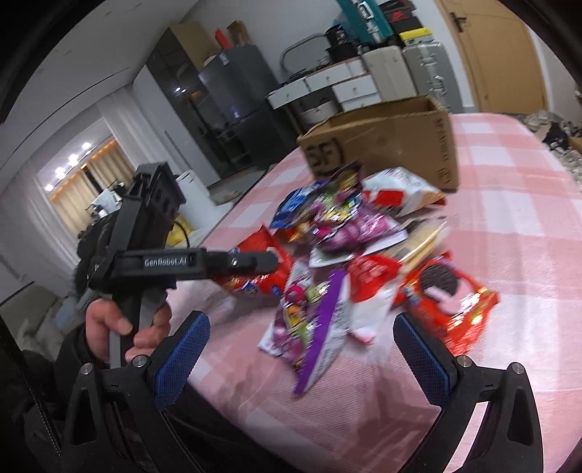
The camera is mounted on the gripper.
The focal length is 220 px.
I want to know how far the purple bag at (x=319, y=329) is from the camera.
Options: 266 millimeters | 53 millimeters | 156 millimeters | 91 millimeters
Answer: 156 millimeters
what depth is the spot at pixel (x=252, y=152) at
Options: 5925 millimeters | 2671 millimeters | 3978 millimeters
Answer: 2671 millimeters
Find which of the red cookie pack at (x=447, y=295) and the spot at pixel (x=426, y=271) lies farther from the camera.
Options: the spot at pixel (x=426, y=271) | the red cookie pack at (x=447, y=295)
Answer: the spot at pixel (x=426, y=271)
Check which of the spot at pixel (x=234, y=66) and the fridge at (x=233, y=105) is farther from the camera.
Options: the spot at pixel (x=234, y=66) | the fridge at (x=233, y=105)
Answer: the fridge at (x=233, y=105)
